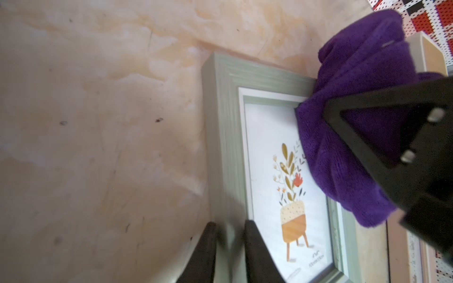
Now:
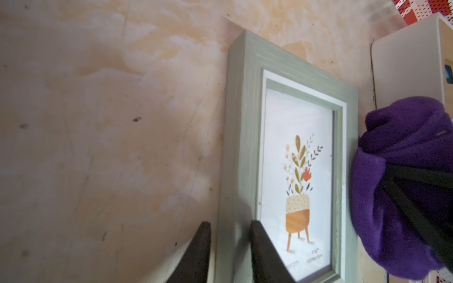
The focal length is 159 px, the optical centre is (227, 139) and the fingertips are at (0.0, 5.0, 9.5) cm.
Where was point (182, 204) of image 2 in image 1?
[197, 200]
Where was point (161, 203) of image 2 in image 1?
[178, 199]
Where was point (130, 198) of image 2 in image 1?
[151, 193]
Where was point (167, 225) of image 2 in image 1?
[184, 220]
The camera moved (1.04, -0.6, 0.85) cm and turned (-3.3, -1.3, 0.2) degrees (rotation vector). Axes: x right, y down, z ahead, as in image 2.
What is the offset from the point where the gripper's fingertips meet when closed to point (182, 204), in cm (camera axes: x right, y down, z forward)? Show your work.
In image 1: (197, 200)
Lens distortion: small
Without the rotation = (197, 200) rotated by (3.3, 1.3, -0.2) degrees = (201, 190)
Parallax in x = 201 - 182 = 19 px
Pixels from centre = 201 - 227 = -26 px
Depth = (focal length * move right - pixels from centre * move ahead) / parallax = (159 * 1.04 - (-26) * 0.85) / 19 = (165.36 - (-22.1)) / 19 = 187.46 / 19 = 9.9 cm
Right of the camera: about -2.8 cm
Down from the camera: about 3.8 cm
Offset = (right, down, depth) - fingertips = (-2.8, 3.8, 9.9) - (0.0, 5.0, 9.5) = (-2.8, -1.2, 0.4) cm
If I closed now, would that point be between the fingertips? maybe
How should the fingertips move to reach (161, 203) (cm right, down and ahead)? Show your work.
In image 1: (178, 199)
Lens distortion: small
Without the rotation = (178, 199) rotated by (3.3, 1.3, -0.2) degrees = (183, 189)
Parallax in x = 183 - 161 = 22 px
Pixels from centre = 183 - 227 = -44 px
Depth = (focal length * move right - pixels from centre * move ahead) / parallax = (159 * 1.04 - (-44) * 0.85) / 22 = (165.36 - (-37.4)) / 22 = 202.76 / 22 = 9.2 cm
Right of the camera: about -3.8 cm
Down from the camera: about 3.5 cm
Offset = (right, down, depth) - fingertips = (-3.8, 3.5, 9.2) - (0.0, 5.0, 9.5) = (-3.8, -1.5, -0.3) cm
If I closed now, would that point be between the fingertips? maybe
